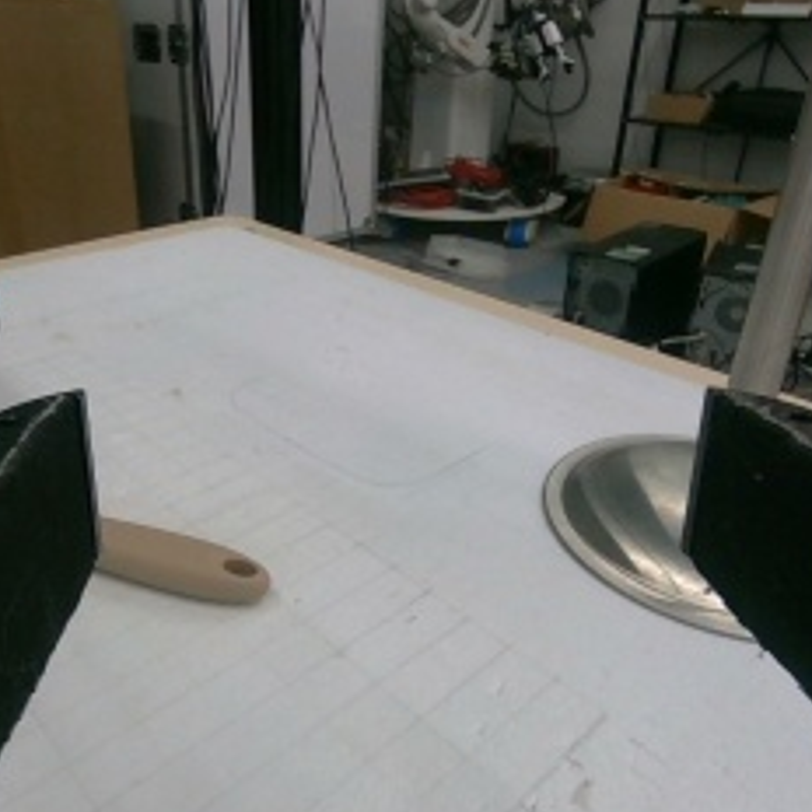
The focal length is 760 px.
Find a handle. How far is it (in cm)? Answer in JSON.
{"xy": [159, 558], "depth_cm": 29.5}
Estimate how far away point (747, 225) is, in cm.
239.3
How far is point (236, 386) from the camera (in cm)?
46.2
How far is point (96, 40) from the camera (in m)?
2.063
